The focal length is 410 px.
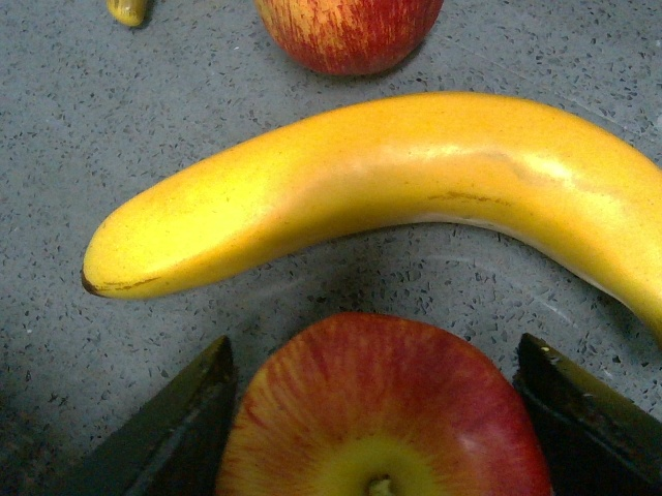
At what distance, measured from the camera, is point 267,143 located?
127mm

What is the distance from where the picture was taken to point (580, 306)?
13.7cm

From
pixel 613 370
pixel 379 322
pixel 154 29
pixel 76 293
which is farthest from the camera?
pixel 154 29

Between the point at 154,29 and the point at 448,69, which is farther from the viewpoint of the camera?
the point at 154,29

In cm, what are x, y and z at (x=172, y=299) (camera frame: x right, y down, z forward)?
(-5.9, 1.7, 15.5)

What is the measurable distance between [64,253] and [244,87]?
0.332 ft

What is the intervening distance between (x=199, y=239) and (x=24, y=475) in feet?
0.35

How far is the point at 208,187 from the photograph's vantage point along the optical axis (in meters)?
0.12

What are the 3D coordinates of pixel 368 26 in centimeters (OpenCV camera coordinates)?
(1.2, -7.2, 12.9)

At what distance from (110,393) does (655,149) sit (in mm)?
216

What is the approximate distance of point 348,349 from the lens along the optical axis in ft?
0.26

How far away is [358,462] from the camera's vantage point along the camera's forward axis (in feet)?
0.23

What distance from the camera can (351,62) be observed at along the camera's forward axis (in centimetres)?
14.3

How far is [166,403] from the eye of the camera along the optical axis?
7.1 cm

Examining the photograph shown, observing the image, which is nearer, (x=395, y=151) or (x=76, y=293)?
(x=395, y=151)

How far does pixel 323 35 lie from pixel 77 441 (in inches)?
6.36

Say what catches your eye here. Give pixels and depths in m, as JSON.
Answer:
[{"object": "apple", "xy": [383, 413], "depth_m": 0.072}]

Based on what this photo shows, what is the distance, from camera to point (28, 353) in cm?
15.5
